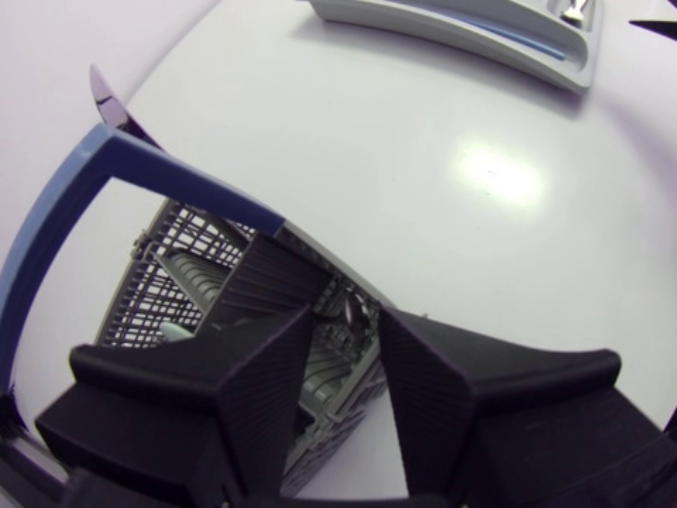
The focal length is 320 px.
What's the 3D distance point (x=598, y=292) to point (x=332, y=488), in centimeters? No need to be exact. About 26 cm
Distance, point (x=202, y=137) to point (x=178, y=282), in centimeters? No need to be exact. About 25 cm
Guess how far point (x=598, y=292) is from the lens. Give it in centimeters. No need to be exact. About 18 cm
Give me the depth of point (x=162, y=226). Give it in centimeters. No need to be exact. About 19 cm
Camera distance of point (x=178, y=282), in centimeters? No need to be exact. About 18 cm
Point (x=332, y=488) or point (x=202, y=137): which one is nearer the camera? Point (x=332, y=488)
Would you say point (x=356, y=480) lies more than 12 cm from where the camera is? Yes
